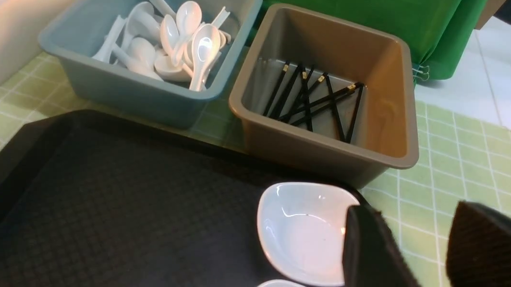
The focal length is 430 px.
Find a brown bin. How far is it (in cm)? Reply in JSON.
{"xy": [303, 36], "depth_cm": 70.6}
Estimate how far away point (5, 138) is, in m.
0.518
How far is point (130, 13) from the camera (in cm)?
66.0
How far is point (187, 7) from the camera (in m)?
0.672
